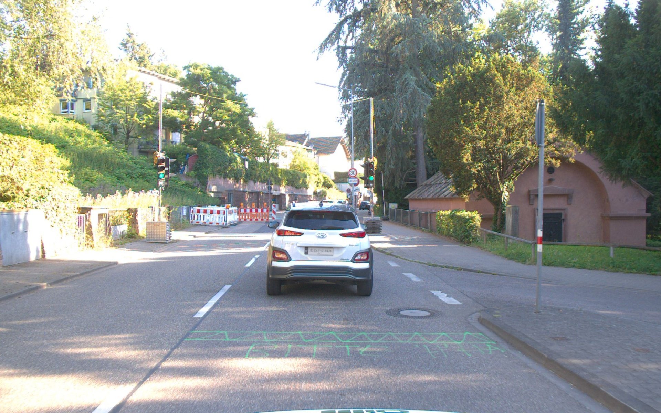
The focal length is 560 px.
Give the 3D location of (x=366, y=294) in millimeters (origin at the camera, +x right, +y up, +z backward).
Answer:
(502, -1404, -9011)

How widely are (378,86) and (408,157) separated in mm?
6021

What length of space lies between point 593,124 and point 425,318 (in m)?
9.63

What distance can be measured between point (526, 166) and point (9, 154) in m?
17.9

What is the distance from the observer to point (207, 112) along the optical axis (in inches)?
2225

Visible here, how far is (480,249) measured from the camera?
18.3 m

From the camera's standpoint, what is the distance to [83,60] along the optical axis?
12.9 metres

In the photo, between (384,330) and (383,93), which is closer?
(384,330)

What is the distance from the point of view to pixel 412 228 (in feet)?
94.5

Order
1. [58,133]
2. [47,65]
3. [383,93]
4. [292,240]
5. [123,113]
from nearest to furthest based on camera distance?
[292,240] < [47,65] < [383,93] < [58,133] < [123,113]

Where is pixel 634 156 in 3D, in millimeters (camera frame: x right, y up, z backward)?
(7684, 1147, -14317)

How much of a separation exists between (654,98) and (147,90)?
57704 millimetres

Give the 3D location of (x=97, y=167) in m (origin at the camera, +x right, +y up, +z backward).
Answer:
(-17.02, 2.45, -39.68)

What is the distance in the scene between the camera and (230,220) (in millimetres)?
34741

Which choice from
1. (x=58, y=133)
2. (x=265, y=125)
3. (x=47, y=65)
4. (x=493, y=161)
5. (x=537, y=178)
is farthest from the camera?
(x=265, y=125)

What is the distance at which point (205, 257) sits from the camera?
53.0 feet

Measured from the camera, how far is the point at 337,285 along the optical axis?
9.44m

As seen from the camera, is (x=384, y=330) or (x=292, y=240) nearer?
(x=384, y=330)

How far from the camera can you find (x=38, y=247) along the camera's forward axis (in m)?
14.6

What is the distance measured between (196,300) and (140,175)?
37.4 m

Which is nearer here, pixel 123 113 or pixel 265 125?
pixel 123 113

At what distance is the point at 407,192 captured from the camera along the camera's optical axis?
4190 centimetres

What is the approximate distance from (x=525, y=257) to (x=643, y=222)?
44.8 feet
